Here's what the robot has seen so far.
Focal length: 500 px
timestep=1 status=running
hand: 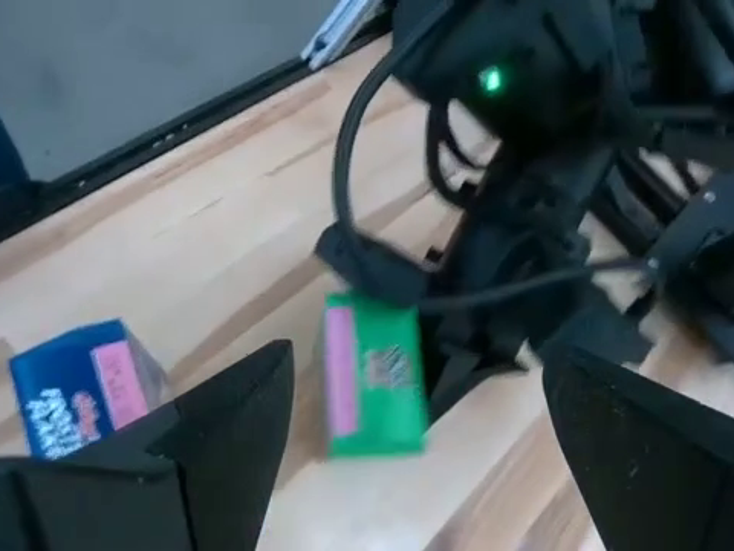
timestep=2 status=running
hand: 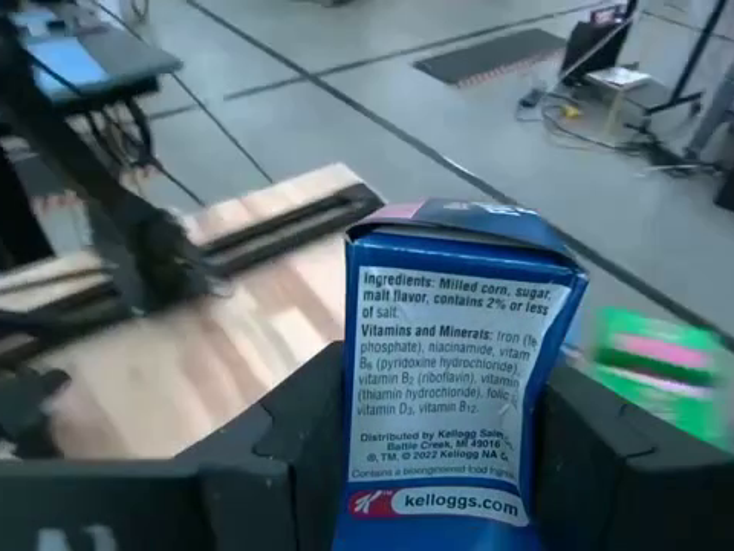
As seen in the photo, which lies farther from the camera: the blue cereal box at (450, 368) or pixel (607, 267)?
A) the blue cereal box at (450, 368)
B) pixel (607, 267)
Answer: B
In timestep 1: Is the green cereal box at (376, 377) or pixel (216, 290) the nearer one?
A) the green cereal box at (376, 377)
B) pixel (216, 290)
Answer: A
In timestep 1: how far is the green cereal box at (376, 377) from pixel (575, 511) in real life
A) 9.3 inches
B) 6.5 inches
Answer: A
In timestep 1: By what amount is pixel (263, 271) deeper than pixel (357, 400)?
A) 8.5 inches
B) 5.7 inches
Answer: B
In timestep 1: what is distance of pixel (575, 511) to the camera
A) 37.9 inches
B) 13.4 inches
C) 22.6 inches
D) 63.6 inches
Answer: B
